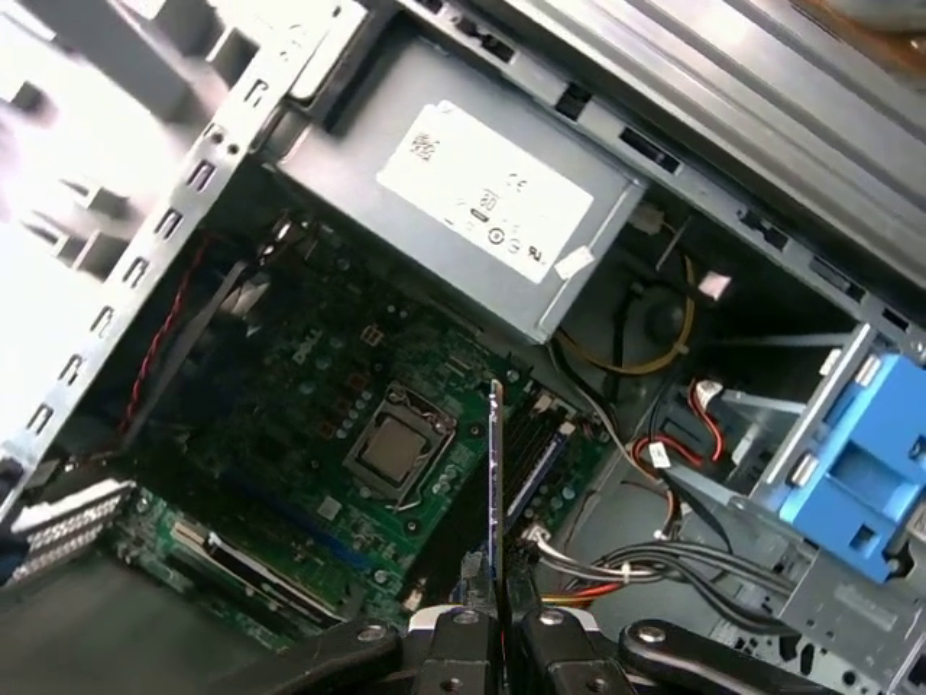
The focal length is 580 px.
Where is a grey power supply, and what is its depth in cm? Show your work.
Pixel: (470, 180)
Endpoints: (351, 96), (592, 267)
Span in pixels = sqrt((592 - 351)^2 + (267 - 96)^2) = 296 px
Actual span ≈ 12.0 cm
Distance = focal length * actual span / span in pixels = 580 * 12.0 / 296 = 23.5 cm
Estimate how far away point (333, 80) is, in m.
0.222
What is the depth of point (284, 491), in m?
0.374
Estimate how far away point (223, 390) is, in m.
0.306
